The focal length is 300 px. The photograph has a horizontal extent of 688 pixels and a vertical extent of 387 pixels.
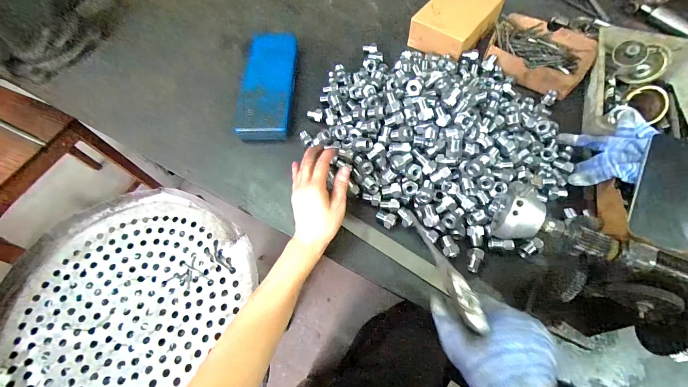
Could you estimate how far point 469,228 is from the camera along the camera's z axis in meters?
0.424

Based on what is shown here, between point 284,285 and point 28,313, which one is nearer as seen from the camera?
point 284,285

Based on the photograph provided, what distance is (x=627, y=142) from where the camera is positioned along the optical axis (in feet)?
1.419

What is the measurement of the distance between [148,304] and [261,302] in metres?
0.244

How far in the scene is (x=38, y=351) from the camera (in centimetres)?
43.0

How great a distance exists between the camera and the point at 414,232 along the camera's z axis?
0.434 m

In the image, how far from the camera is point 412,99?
45.8 cm

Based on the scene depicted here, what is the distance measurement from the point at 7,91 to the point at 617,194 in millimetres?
1144

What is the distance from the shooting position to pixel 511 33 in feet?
1.943

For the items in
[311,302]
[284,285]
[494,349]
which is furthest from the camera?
[311,302]

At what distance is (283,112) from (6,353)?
533 millimetres

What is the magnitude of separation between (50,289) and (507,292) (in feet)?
2.229

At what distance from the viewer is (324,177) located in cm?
39.6

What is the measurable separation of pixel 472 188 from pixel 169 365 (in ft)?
1.612

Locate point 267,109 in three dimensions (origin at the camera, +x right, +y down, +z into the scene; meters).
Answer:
(-0.133, -0.148, 0.526)

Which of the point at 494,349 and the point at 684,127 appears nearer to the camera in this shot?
the point at 494,349

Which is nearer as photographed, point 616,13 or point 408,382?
point 408,382

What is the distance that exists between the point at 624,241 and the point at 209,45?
0.738 meters

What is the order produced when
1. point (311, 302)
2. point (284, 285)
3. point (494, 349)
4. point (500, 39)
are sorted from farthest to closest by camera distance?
point (311, 302) → point (500, 39) → point (284, 285) → point (494, 349)

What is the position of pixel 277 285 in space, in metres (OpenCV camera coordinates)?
(-0.081, 0.113, 0.368)

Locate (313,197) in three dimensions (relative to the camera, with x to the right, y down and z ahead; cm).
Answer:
(-3.9, 0.5, 39.0)

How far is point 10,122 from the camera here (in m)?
0.616

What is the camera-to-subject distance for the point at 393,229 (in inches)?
17.30
